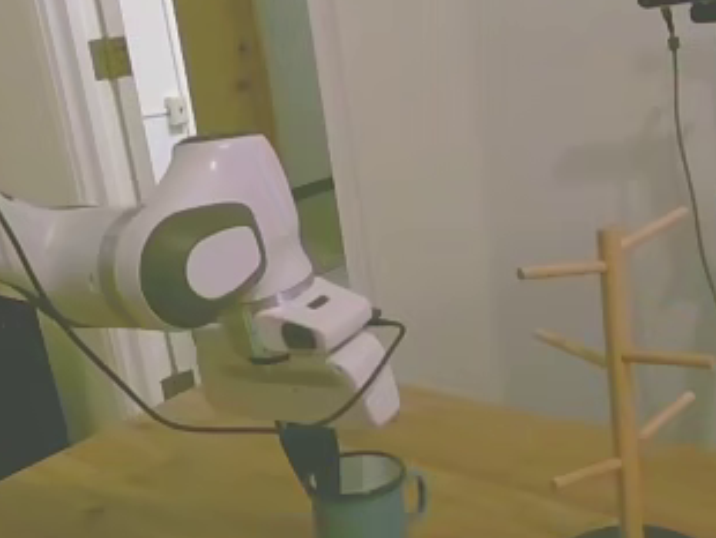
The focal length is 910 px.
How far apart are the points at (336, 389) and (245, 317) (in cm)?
9.2
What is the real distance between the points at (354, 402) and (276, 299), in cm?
10.4
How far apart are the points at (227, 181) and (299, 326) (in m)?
0.12
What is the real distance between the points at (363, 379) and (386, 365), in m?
0.03
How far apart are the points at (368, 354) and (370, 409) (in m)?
0.04
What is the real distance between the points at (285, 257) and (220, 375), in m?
0.15
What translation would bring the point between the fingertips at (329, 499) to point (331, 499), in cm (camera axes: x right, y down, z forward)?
0.3, -0.3, -1.2
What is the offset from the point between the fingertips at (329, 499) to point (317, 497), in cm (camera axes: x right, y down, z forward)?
-1.0, -0.5, -1.0
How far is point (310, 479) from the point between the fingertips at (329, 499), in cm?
3.1
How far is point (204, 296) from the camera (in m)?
0.64
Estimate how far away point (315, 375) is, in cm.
74.2
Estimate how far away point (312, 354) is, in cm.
71.6
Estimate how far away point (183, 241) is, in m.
0.63
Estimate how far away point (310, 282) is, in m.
0.74
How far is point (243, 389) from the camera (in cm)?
80.0
